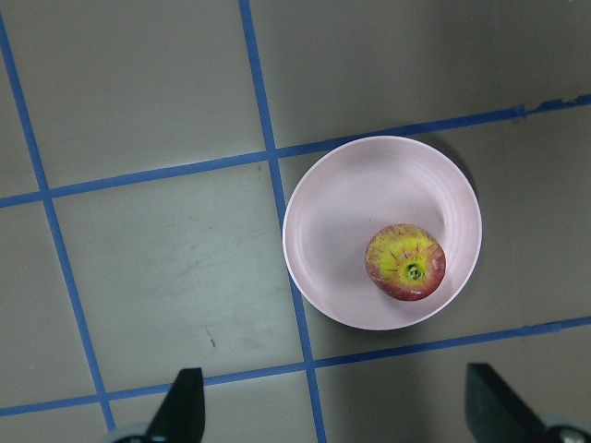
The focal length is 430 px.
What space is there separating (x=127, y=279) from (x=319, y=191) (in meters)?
0.23

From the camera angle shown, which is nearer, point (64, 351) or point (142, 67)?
point (142, 67)

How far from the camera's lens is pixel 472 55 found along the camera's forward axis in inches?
16.52

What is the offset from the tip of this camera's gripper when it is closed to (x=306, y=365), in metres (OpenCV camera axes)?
(-0.004, 0.106, 0.324)

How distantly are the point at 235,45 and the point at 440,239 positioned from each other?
287 mm

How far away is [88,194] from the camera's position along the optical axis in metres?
0.45

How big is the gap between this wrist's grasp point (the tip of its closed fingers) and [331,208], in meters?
0.29

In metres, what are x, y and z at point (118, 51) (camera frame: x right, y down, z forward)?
(-0.178, -0.167, 0.420)

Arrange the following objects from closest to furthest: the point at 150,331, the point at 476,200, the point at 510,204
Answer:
the point at 476,200 < the point at 510,204 < the point at 150,331

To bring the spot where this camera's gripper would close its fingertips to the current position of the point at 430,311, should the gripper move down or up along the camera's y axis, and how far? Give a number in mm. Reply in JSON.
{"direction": "down", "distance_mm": 36}

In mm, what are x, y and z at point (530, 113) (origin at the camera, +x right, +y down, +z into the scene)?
(233, -108, 430)

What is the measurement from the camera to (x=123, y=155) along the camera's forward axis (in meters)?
0.44

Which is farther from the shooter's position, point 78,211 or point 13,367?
point 13,367

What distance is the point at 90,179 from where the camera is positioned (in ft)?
1.46

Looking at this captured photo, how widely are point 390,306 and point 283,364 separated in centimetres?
13.7

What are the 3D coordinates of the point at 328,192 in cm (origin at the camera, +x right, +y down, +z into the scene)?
(3.0, -2.9, 44.1)

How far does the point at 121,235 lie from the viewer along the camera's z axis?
45.6 cm

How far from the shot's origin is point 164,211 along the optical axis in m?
0.45

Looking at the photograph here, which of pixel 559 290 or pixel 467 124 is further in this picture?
pixel 559 290

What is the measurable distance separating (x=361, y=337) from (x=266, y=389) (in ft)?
0.41

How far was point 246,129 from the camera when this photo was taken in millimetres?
435

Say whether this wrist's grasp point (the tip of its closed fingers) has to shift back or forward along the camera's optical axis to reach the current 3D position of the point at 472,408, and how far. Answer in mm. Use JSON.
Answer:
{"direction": "back", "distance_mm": 19}

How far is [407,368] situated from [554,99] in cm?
32.4

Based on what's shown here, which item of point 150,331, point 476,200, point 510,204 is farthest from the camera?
point 150,331

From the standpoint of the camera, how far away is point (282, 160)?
441 mm

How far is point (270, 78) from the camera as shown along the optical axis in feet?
1.40

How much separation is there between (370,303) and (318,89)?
0.23 meters
